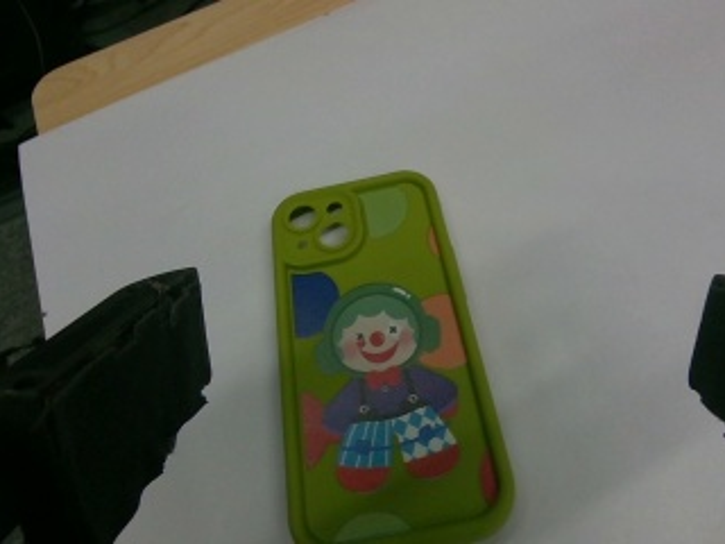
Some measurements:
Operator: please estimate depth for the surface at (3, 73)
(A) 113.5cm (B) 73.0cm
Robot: A
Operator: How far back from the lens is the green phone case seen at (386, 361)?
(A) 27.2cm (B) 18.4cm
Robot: B
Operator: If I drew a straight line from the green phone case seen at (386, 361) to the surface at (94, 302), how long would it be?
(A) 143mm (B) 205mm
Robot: A
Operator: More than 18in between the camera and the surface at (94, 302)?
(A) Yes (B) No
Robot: B
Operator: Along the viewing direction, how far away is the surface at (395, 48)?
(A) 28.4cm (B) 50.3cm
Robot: A
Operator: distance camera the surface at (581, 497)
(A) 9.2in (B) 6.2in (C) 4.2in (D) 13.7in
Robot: B
